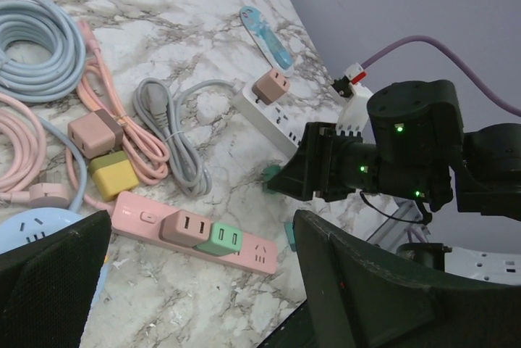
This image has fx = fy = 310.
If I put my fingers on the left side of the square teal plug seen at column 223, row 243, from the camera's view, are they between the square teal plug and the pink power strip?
yes
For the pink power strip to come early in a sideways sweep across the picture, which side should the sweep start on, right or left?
left
